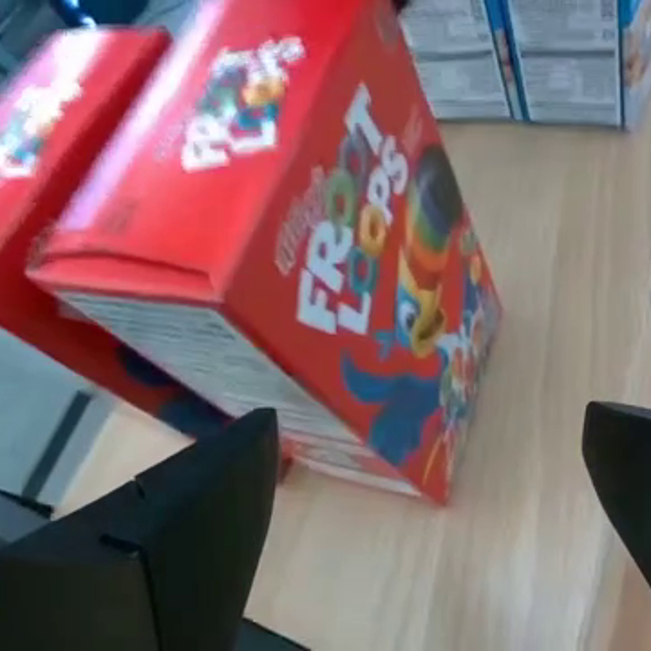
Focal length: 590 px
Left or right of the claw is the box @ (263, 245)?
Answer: Left.
